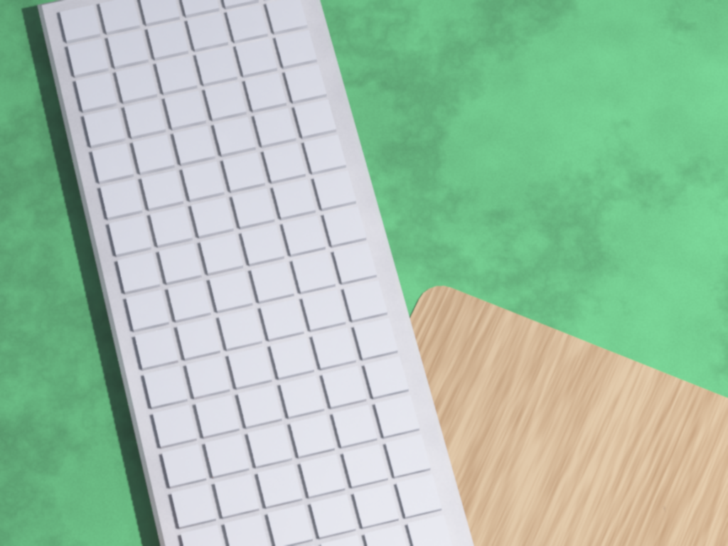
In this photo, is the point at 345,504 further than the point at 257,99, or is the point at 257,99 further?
the point at 257,99

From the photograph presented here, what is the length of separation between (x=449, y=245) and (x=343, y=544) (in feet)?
0.521

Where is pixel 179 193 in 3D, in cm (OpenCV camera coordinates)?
(-8.4, -3.6, 117.3)

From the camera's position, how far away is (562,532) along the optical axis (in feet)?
3.680

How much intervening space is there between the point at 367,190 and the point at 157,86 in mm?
111

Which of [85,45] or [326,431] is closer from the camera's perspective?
[326,431]

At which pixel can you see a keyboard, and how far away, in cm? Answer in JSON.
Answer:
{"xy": [249, 277], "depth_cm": 115.8}

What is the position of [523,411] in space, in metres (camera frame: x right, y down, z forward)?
(0.071, 0.061, 1.146)

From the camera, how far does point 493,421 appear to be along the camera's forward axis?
1.144m

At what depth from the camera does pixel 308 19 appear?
1.215 m

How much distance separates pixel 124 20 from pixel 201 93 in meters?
0.053

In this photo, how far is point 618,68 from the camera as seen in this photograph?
4.008 ft

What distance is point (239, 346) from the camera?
1142 mm

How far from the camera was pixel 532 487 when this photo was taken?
3.709 feet

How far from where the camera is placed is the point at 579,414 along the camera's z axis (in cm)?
114.5

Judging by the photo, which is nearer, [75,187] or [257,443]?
[257,443]

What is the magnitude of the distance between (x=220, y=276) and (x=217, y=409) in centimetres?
6.4

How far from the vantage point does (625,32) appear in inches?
48.43
